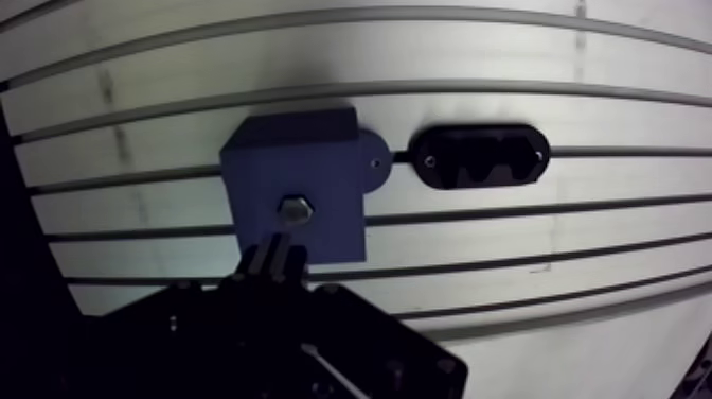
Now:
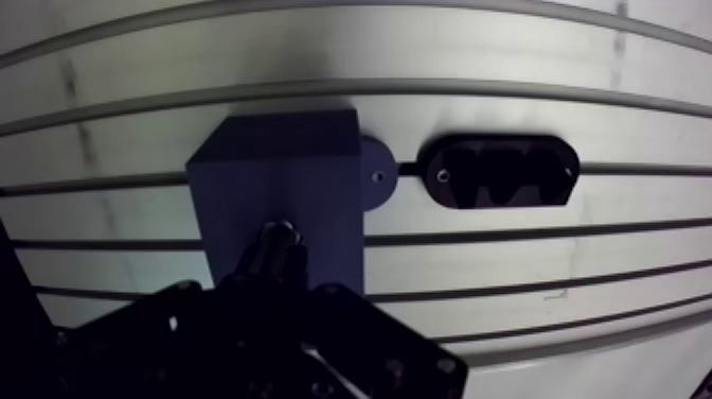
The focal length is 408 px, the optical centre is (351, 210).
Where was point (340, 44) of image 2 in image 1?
[340, 54]
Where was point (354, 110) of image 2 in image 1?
[353, 108]
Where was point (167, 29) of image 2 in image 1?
[195, 44]
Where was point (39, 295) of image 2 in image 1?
[70, 286]
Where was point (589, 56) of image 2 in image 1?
[553, 54]
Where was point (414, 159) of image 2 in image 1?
[406, 148]
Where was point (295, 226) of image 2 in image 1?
[310, 204]
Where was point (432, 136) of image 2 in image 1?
[420, 128]
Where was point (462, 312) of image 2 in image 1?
[455, 285]
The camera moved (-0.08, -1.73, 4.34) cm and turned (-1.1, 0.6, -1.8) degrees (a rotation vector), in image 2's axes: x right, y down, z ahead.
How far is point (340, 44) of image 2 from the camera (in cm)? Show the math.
Same point in image 1: (340, 54)
Lens distortion: too large to triangulate
Estimated depth ≈ 20.3 cm
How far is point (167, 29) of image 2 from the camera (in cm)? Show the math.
Same point in image 1: (195, 44)
Lens distortion: too large to triangulate
Estimated depth ≈ 19.4 cm
